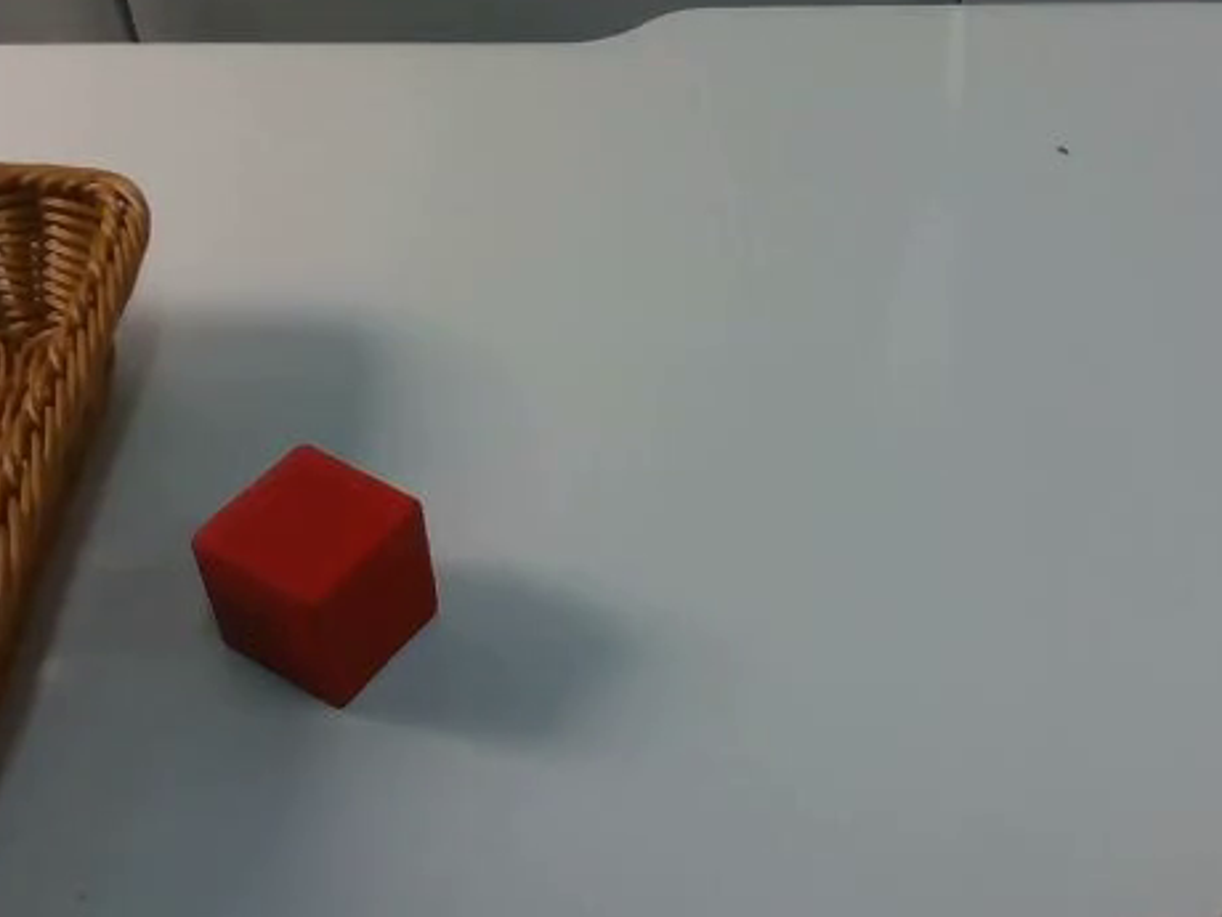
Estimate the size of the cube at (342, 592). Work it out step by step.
Actual span ~ 6.8 cm
Edges: (242, 492), (400, 650)
Span in the image = sqrt((400 - 242)**2 + (650 - 492)**2) = 223 px
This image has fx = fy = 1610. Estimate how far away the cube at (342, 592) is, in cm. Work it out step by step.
Depth = focal length * actual span / span in the image = 1610 * 6.8 / 223 = 49.1 cm
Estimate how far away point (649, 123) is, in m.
0.701
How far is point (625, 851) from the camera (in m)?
0.458
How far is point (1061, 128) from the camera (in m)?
0.688
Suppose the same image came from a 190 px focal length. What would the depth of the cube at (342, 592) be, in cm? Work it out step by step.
Depth = focal length * actual span / span in the image = 190 * 6.8 / 223 = 5.8 cm
